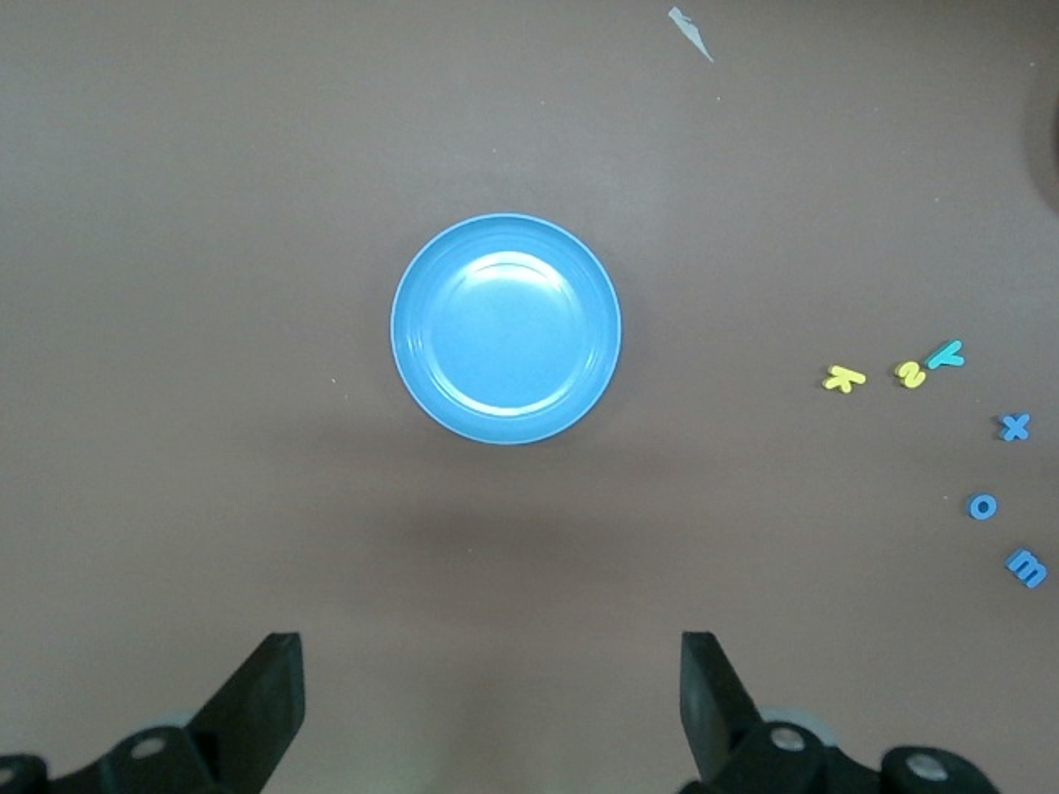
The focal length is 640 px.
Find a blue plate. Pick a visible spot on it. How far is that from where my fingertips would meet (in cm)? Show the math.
Where the fingertips would meet: pixel (494, 646), depth: about 16.4 cm
Blue plate: pixel (505, 321), depth: about 56.5 cm
Ahead = object depth - fingertip depth = 56.5 - 16.4 = 40.1 cm
Right of the fingertips: about -1.5 cm
Down from the fingertips: about -13.5 cm
Distance = sqrt(ahead^2 + right^2 + down^2) = sqrt(40.1^2 + (-1.5)^2 + (-13.5)^2) = 42.3 cm
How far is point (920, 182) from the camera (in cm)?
55.6
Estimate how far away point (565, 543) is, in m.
0.608
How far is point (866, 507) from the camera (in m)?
0.608
